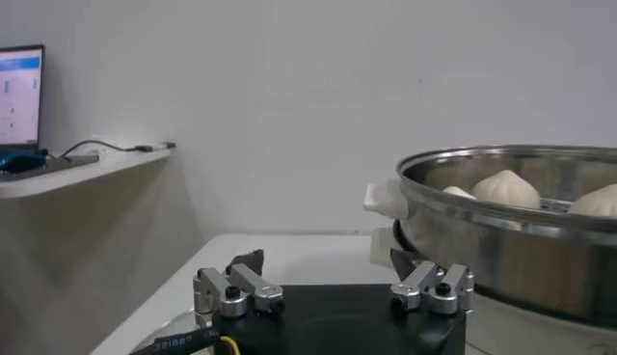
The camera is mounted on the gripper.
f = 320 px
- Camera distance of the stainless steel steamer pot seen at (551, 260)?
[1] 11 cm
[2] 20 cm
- 2
